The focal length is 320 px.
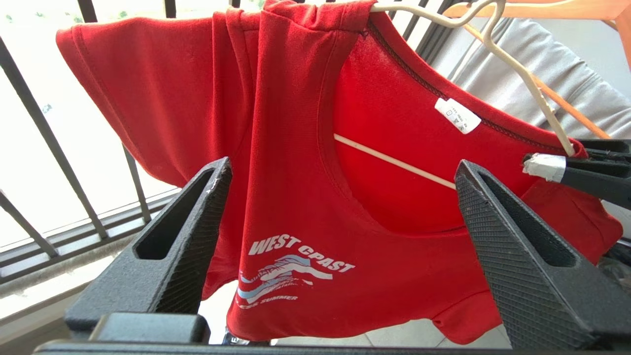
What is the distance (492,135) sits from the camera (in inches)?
9.79

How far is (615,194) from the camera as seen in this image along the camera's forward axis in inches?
8.27

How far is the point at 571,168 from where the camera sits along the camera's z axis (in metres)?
0.225

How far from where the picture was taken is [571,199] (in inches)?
10.41

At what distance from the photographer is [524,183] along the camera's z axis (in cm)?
26.4

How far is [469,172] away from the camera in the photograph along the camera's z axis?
123mm

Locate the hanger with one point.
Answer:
(522, 74)

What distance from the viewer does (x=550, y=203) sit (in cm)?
27.2
